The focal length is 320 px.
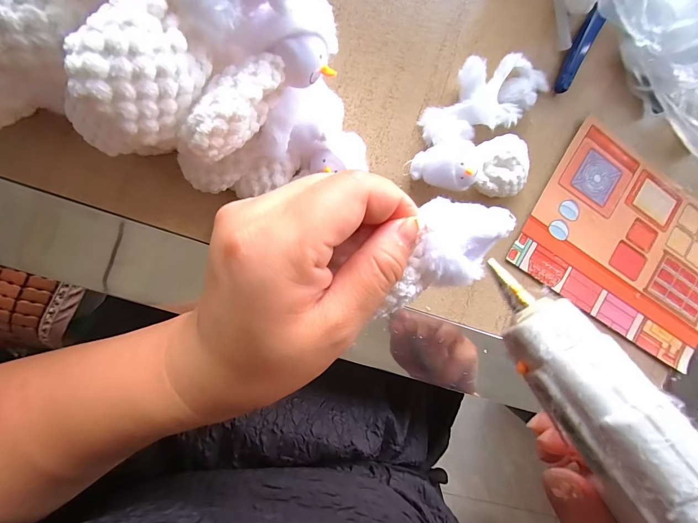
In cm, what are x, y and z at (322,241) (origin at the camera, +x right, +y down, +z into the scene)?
(-0.8, -0.6, 10.2)

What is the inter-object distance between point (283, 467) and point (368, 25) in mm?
303

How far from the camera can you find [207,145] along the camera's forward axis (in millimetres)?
129

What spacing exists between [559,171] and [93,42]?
0.283 meters

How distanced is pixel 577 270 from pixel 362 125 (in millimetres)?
201

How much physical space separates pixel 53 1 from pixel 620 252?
36.2cm

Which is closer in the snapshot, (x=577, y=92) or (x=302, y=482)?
(x=302, y=482)

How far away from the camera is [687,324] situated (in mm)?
279

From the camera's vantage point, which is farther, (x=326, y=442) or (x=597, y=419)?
(x=326, y=442)

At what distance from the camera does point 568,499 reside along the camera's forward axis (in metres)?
0.125

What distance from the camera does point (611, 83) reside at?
10.01 inches

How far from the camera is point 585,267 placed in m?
0.256

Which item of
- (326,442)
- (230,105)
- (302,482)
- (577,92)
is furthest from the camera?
(577,92)

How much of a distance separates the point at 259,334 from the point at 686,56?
0.292 meters

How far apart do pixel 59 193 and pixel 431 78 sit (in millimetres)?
252

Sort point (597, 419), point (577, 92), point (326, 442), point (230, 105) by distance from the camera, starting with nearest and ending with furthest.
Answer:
point (597, 419) < point (230, 105) < point (326, 442) < point (577, 92)

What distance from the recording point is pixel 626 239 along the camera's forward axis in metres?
0.264

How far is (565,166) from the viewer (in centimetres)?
24.9

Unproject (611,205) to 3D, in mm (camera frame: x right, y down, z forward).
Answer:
(209, -45, 258)

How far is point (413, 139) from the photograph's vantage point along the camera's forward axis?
23.0 cm

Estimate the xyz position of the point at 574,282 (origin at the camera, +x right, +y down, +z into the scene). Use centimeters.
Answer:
(17.8, 1.7, 25.5)

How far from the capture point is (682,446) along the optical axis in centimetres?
8.6

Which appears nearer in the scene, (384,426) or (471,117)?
(471,117)
